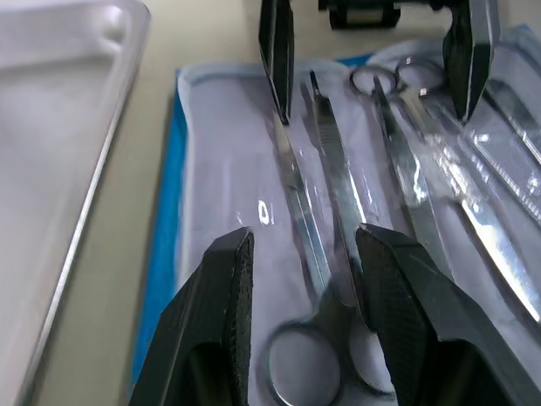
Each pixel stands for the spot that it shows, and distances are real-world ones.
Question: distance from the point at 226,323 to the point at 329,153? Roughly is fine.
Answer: ~9 centimetres

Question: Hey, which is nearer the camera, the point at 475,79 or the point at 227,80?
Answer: Going with the point at 475,79.

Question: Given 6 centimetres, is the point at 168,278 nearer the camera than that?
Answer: No

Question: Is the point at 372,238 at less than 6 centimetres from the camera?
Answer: No

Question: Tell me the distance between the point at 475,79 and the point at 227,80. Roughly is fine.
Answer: I'd say 11 centimetres.

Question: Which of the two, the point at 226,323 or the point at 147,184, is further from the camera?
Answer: My answer is the point at 147,184.

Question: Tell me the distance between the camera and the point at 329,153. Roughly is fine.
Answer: Maybe 14 centimetres.

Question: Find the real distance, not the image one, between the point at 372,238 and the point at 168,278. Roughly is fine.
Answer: Somewhere around 7 centimetres.

